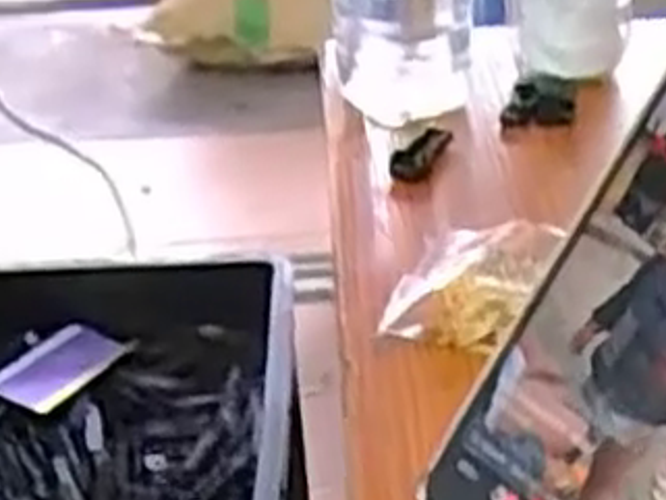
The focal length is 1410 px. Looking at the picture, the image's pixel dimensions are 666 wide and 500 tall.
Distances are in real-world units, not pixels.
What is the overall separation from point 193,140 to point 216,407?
1043mm

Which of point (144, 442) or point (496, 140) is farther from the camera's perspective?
point (144, 442)

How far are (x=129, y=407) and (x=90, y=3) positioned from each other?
1594 mm

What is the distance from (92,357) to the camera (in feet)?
3.758

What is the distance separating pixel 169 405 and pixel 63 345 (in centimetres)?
11.6

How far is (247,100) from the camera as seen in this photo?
2.136 meters

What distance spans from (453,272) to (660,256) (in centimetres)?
18.3

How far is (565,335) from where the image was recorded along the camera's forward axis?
396mm

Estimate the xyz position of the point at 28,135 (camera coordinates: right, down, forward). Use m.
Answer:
(-0.428, -0.160, 2.123)

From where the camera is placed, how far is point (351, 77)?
761mm

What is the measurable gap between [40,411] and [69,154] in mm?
1033

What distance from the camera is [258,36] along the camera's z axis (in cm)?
217.7

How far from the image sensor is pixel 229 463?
3.370 feet

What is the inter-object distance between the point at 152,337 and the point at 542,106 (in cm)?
53.7

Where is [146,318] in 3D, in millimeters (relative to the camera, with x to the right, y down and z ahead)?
(-150, 57, 1185)

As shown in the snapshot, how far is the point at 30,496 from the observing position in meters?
1.017

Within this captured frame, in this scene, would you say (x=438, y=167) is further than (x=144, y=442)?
No

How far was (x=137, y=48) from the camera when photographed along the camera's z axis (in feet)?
7.259

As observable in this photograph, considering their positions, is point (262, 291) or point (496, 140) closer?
point (496, 140)

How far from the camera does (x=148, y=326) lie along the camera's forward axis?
1181 millimetres

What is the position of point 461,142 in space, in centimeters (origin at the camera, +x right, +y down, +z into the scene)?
(6.4, -5.3, 70.0)
